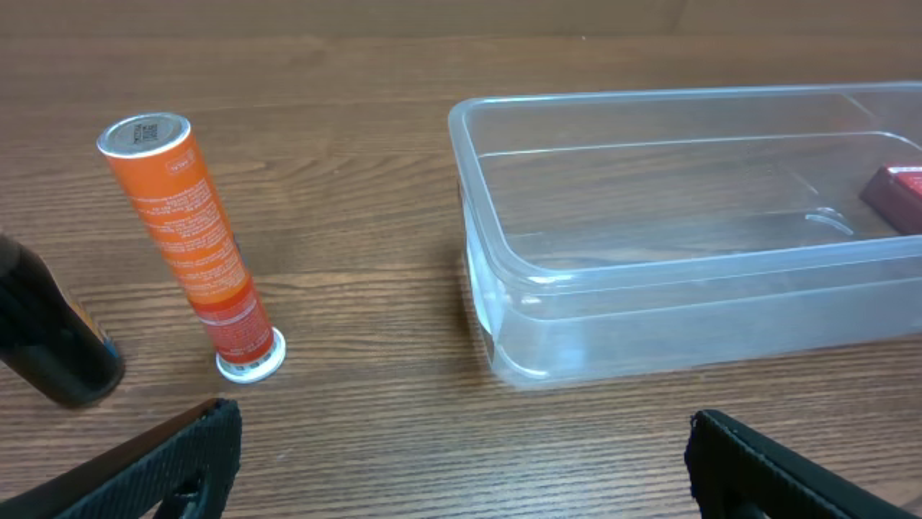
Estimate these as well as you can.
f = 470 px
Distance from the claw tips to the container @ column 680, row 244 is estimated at 28 cm.
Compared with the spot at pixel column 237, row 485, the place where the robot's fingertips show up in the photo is higher.
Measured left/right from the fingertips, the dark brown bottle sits 18 cm left.
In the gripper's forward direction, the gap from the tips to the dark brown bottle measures 9 cm.
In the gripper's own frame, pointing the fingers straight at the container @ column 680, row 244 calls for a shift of 15 cm right and 6 cm down.
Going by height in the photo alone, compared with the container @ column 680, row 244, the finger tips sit lower.
